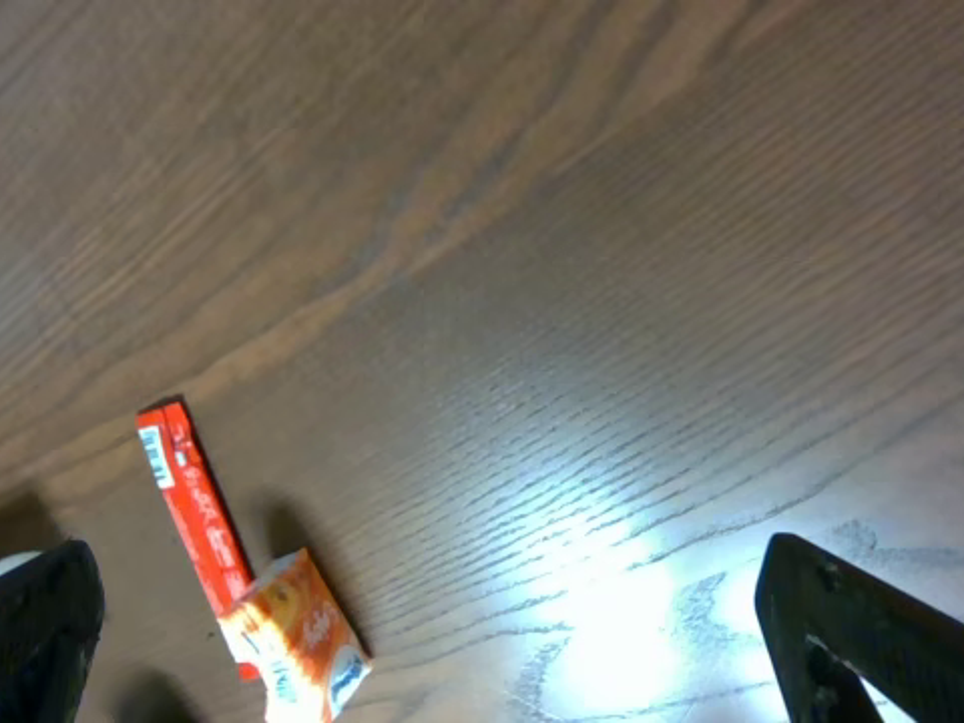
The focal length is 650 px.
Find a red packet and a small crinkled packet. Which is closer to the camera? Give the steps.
Red packet: pixel (167, 432), depth: about 33.8 cm
Small crinkled packet: pixel (288, 631), depth: about 29.6 cm
Depths: 29.6 < 33.8
Closer to the camera: small crinkled packet
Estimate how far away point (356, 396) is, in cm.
30.9
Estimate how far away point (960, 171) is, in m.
0.223
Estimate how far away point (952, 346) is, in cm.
23.5
